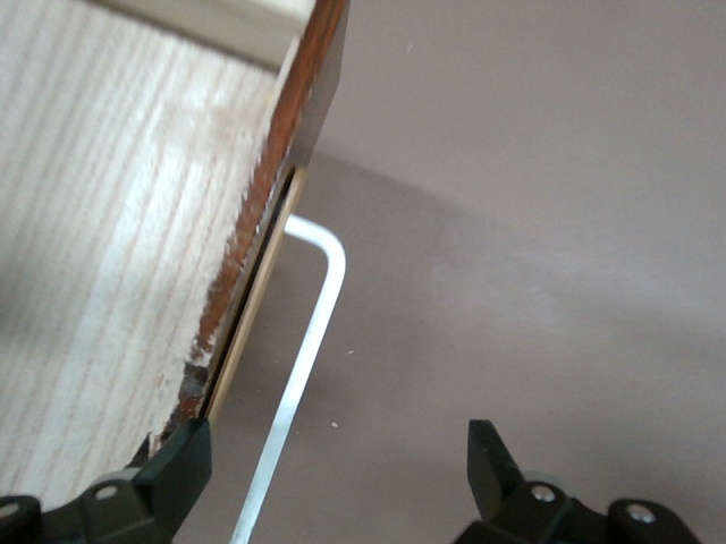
<question>what is distance between the spot at column 362, row 261 and the spot at column 650, row 405
In meters, please.</question>
<answer>0.248</answer>
<question>What is the distance between the camera and the spot at column 362, row 261 in meters?</question>
<answer>0.328</answer>
<question>Give me the depth of the spot at column 412, row 260. In meters, please.</question>
<answer>0.330</answer>
<question>How far from the camera would you say the spot at column 360, row 166 is in meters?</question>
<answer>0.329</answer>
<question>whats closer to the camera the spot at column 18, row 198 or the spot at column 499, row 383</question>
<answer>spot at column 18, row 198</answer>
<question>Report the depth value at the spot at column 650, row 405. In meters, please.</question>
<answer>0.336</answer>
<question>What distance is the spot at column 408, row 331 from the camera at in meters?</question>
<answer>0.328</answer>
